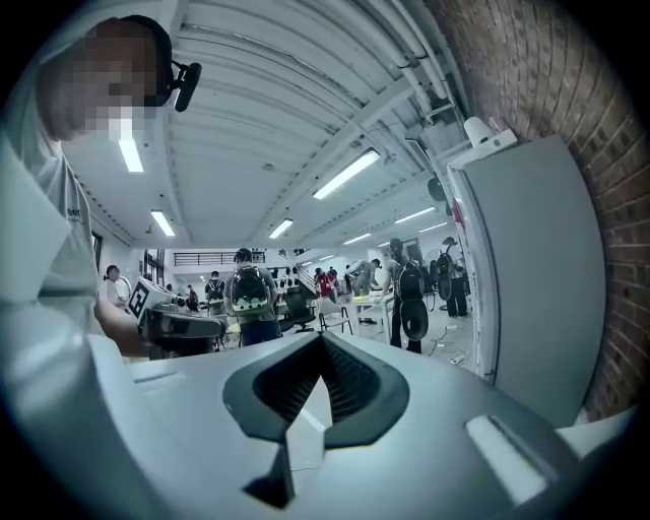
The spot at x=317, y=324 — depth in feet? -> It's 12.0ft away.
Of the two, the spot at x=205, y=342 and the spot at x=303, y=243, which one is farther back? -> The spot at x=303, y=243 is the farther one.
what is distance between the spot at x=296, y=203 and the spot at x=229, y=182
(Unit: feet) -> Close to 4.6ft.
Quick one: depth of the spot at x=229, y=182 in feet? -> I'd say 6.7ft.
I want to know how far the spot at x=296, y=203 is from the camera. (Unit: feet) -> Estimated at 10.3ft.
Find the depth of the spot at x=268, y=122. (Unit: feet) -> It's roughly 4.2ft from the lens.
